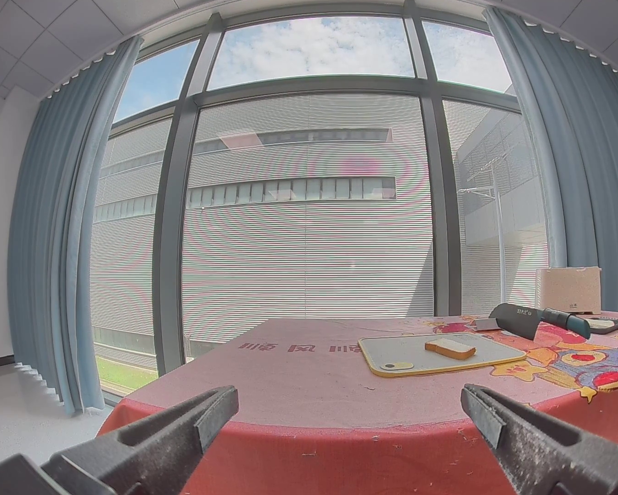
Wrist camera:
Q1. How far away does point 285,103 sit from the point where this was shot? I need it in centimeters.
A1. 131.3

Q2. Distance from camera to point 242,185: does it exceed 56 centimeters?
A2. yes

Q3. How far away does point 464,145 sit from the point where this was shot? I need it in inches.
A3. 42.4

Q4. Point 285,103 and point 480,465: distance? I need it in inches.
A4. 62.9

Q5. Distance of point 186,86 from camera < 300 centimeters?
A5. yes

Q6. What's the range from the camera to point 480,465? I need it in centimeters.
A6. 12.3

